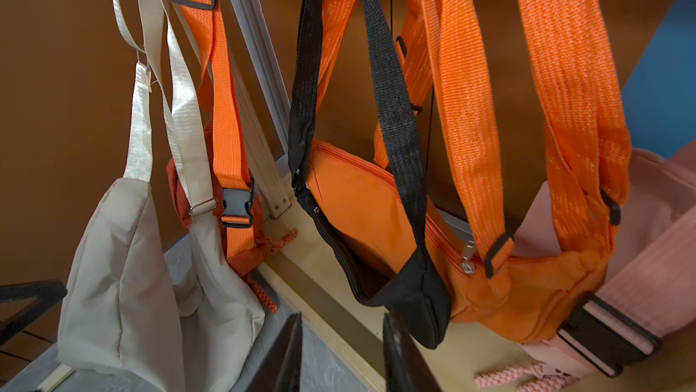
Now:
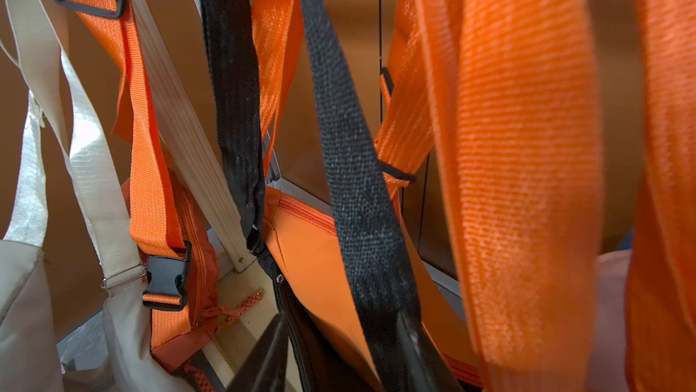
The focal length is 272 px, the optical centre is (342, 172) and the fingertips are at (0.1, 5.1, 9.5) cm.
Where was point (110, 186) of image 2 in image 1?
[197, 135]
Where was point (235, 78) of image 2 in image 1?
[310, 45]
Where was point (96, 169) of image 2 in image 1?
[189, 122]
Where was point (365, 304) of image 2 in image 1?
[396, 164]
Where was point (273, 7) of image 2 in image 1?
[335, 1]
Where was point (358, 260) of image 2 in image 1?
[392, 139]
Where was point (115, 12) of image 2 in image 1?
[210, 5]
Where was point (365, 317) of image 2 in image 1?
[397, 172]
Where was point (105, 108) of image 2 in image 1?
[195, 76]
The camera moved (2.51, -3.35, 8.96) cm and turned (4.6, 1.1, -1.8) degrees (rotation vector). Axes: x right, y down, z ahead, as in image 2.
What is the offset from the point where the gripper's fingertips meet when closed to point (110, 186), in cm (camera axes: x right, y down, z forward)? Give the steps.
Match in image 1: (197, 135)
Lens distortion: small
Corrected for the turn = (197, 135) rotated by (-4.6, -1.1, 1.8) degrees = (192, 152)
Disparity in x = 192 - 110 = 82 px
Pixels from centre = 192 - 342 = -150 px
Depth = (focal length * move right - pixels from centre * move ahead) / disparity = (272 * 2.51 - (-150) * 8.96) / 82 = (682.72 - (-1344)) / 82 = 2026.72 / 82 = 24.7 cm
Right of the camera = (x - centre x) * depth / focal length = (110 - 342) * 24.7 / 272 = -21.1 cm
Down from the camera = (y - centre y) * depth / focal length = (186 - 172) * 24.7 / 272 = 1.3 cm
Offset = (right, down, depth) - fingertips = (-21.1, 1.3, 24.7) - (0.1, 5.1, 9.5) = (-21.2, -3.8, 15.2) cm
Between the fingers? no
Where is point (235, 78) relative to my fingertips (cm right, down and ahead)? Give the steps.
Match in image 1: (310, 45)
Lens distortion: small
Corrected for the turn = (310, 45) rotated by (-4.6, -1.1, 1.8) degrees = (309, 69)
Disparity in x = 309 - 235 = 74 px
Pixels from centre = 309 - 342 = -33 px
Depth = (focal length * move right - pixels from centre * move ahead) / disparity = (272 * 2.51 - (-33) * 8.96) / 74 = (682.72 - (-295.68)) / 74 = 978.4 / 74 = 13.2 cm
Right of the camera ~ -5.2 cm
Down from the camera ~ -4.3 cm
Offset = (right, down, depth) - fingertips = (-5.2, -4.3, 13.2) - (0.1, 5.1, 9.5) = (-5.3, -9.4, 3.7) cm
Between the fingers? no
